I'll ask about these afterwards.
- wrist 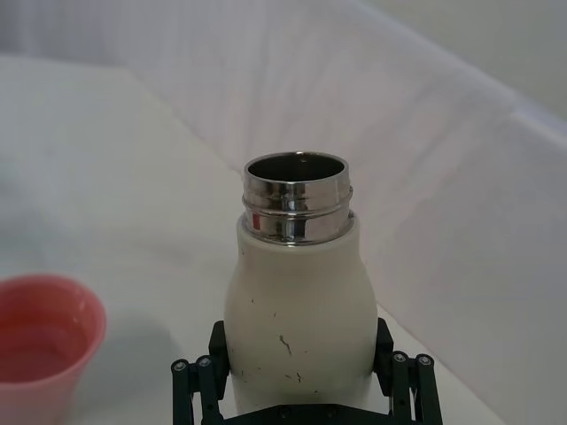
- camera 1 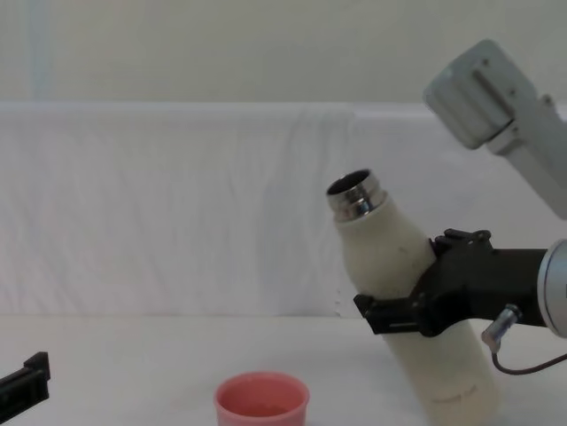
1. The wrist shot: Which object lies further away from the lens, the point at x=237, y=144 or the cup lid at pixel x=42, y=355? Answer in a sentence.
Between the point at x=237, y=144 and the cup lid at pixel x=42, y=355, the object deeper in the scene is the point at x=237, y=144.
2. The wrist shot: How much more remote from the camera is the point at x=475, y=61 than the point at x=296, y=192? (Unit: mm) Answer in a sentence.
The point at x=475, y=61 sits deeper in the scene than the point at x=296, y=192, by 325 millimeters.
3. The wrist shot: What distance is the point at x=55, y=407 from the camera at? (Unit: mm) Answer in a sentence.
In camera coordinates, the point at x=55, y=407 has a depth of 203 millimeters.
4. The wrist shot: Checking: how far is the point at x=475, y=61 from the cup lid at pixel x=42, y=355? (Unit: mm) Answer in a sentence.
A straight line from the point at x=475, y=61 to the cup lid at pixel x=42, y=355 would be 546 millimeters long.
